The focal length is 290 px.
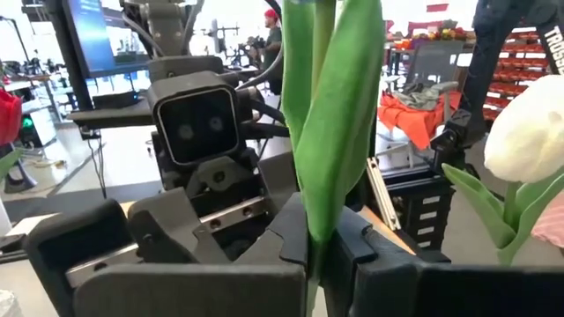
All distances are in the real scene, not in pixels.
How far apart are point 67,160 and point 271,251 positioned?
4.162 m

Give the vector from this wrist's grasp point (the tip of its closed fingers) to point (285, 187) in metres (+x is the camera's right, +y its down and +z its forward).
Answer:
(-0.010, -0.005, 0.046)

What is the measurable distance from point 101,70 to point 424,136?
91.10 inches

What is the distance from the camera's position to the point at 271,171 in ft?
0.520

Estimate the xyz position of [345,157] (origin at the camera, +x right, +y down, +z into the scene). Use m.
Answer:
(0.015, -0.001, 0.069)

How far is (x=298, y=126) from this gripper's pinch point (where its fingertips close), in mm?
40

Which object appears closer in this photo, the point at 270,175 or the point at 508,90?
the point at 270,175

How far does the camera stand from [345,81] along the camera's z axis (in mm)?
64

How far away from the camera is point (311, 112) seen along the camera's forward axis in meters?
0.070

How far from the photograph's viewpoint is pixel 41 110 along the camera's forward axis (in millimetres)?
3989

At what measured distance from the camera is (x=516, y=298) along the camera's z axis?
3.5 centimetres

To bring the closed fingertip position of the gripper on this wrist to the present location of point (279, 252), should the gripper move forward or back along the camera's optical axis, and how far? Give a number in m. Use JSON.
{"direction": "back", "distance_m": 0.046}

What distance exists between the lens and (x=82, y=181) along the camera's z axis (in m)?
2.778

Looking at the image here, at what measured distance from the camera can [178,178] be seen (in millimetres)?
173

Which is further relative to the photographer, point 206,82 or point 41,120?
point 41,120

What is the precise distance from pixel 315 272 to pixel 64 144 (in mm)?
4904

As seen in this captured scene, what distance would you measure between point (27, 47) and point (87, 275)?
5.770 metres

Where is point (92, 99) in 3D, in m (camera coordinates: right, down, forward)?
(-0.703, -0.225, 1.035)

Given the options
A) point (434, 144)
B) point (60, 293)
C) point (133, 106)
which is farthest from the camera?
point (133, 106)

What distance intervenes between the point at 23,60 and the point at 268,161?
574.7cm

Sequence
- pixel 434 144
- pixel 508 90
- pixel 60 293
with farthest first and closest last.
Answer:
pixel 508 90 → pixel 434 144 → pixel 60 293

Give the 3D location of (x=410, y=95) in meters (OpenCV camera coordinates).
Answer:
(1.158, -0.606, 2.617)

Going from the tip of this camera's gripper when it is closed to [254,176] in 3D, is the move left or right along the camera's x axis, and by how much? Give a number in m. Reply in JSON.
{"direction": "left", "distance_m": 0.029}

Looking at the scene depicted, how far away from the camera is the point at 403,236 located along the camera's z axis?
0.510 meters

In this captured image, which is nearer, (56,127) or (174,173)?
(174,173)

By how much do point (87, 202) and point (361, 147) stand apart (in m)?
2.866

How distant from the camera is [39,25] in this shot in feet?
13.908
